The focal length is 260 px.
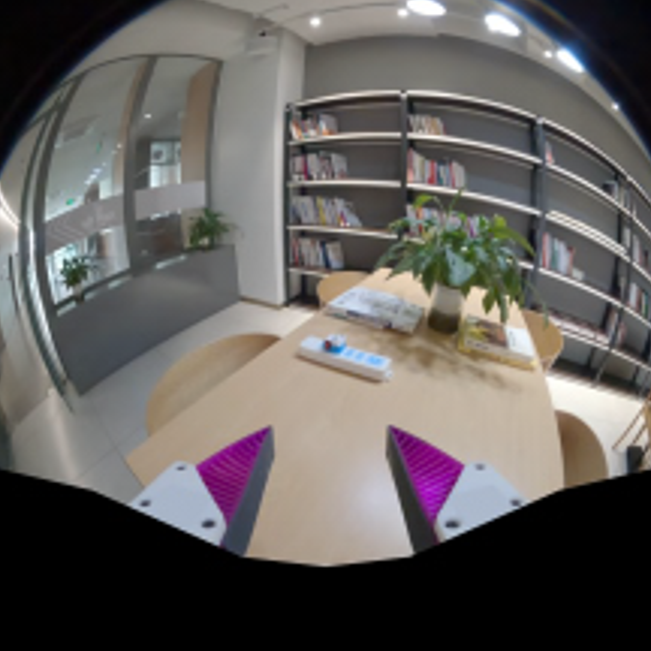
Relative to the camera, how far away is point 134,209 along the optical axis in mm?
1757

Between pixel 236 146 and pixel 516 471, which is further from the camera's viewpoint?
pixel 236 146

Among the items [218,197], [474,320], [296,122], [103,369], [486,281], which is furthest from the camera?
[218,197]

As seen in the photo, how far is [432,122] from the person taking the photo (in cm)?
141.3

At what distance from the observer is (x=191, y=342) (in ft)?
6.685

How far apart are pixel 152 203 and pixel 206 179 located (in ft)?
2.380

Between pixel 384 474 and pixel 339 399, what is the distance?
171mm

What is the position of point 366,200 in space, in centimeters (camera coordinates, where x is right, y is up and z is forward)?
(35.8, 110.4, 212.7)

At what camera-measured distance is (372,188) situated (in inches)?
80.95

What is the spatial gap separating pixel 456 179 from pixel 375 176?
2.362ft

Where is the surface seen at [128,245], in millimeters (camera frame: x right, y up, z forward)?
(-1823, 743, 1830)

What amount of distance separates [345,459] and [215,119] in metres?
3.273

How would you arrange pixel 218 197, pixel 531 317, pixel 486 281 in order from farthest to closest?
pixel 218 197 → pixel 531 317 → pixel 486 281

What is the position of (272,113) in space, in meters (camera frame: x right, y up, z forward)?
(-0.484, 1.950, 1.776)

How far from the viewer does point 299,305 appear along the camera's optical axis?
2.660 meters

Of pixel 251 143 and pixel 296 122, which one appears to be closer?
pixel 296 122

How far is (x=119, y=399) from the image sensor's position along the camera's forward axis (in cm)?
133.5

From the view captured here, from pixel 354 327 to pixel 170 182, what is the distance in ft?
8.372

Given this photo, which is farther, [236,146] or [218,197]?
[218,197]

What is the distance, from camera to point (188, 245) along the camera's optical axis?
8.086 feet

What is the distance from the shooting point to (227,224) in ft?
8.236

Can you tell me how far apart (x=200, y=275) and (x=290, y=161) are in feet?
4.472

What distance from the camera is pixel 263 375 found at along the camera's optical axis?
0.518 meters
